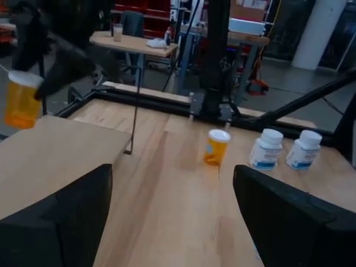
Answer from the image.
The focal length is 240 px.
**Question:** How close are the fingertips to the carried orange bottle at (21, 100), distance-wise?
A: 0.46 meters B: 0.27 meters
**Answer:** B

